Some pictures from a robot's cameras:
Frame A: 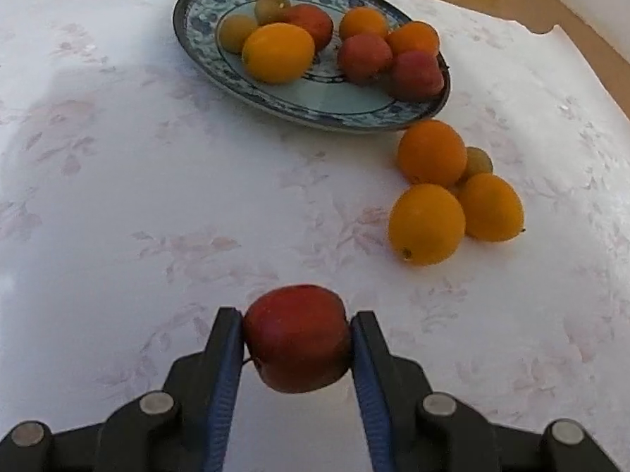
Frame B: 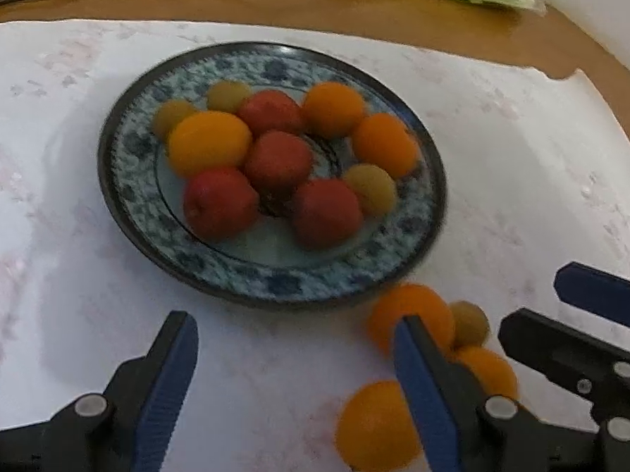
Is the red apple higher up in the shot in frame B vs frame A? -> yes
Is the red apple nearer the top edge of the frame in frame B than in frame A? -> yes
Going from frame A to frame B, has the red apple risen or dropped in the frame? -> risen
